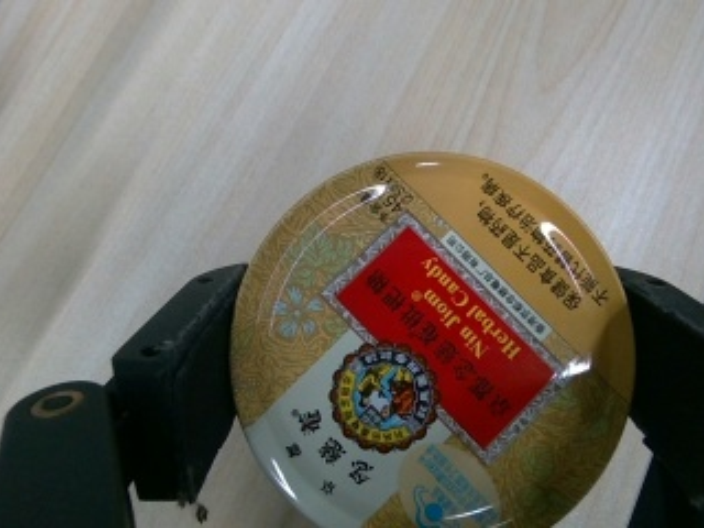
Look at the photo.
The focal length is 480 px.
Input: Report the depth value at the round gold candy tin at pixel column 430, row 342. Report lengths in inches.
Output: 3.0 in
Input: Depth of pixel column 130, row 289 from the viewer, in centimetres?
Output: 13.7 cm
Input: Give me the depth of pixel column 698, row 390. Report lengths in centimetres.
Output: 6.9 cm
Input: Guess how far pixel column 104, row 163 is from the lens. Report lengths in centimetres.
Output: 14.3 cm
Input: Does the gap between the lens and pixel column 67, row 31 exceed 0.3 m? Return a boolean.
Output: false
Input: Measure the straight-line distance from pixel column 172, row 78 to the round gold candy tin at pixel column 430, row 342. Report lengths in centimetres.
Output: 11.8 cm
